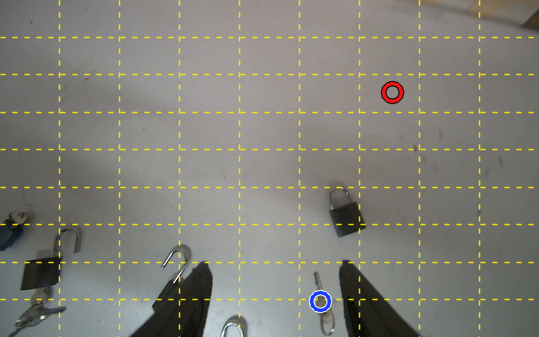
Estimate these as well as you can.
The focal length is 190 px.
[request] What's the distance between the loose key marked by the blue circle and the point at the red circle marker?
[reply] roughly 10.1 inches
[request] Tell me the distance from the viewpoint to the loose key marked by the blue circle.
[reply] That's 7.8 inches.
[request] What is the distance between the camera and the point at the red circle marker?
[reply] The depth is 10.0 inches.
